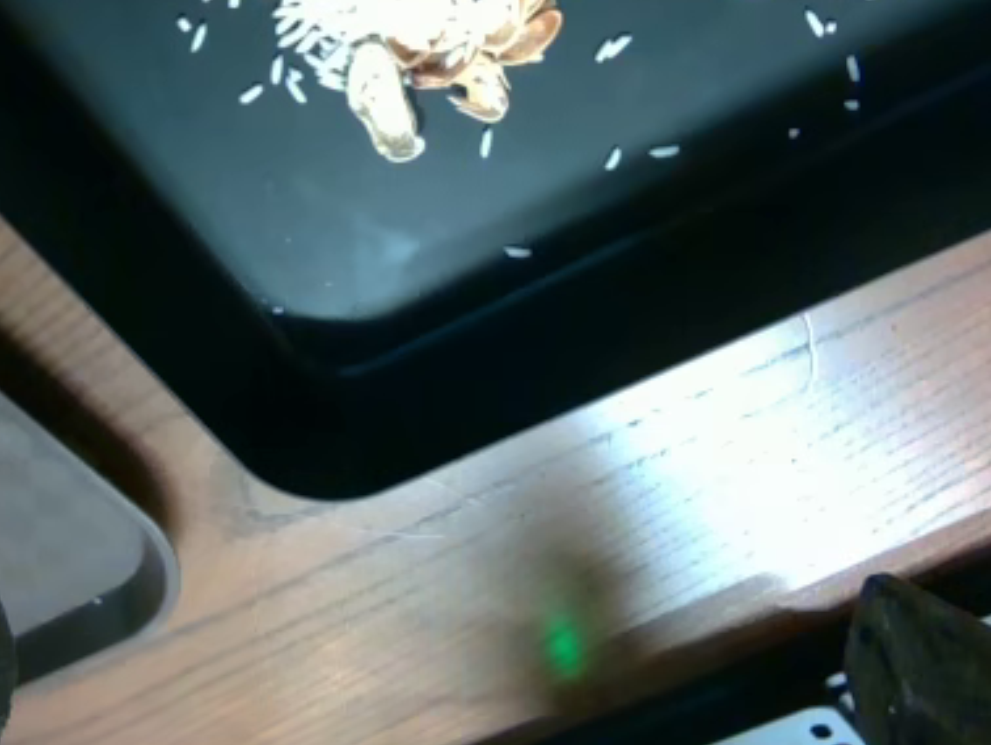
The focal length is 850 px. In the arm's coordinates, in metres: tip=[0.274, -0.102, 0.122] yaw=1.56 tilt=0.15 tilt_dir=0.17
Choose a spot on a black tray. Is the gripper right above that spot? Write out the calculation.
Black tray: pixel (213, 208)
Going straight down, the gripper lands at: (399, 189)
Gap right in the image ≈ -0.046 m
Gap up in the image ≈ -0.005 m
Image right, in the arm's axes = (cos(yaw), sin(yaw)) = (cos(1.56), sin(1.56)) = (0.011, 1.000)
Image up, in the arm's axes = (-sin(yaw), cos(yaw)) = (-1.000, 0.011)
Move = gap right · image right + gap up · image up = -0.046 · (0.011, 1.000) + (-0.005) · (-1.000, 0.011) = (0.004, -0.046) m
New position = tip + move = (0.274, -0.102) + (0.004, -0.046) = (0.278, -0.148) m
Length of the move = √(0.004² + (-0.046)²) = 0.046 m
Lined up (within 0.02 m)? 0.046 ≥ 0.02, so no
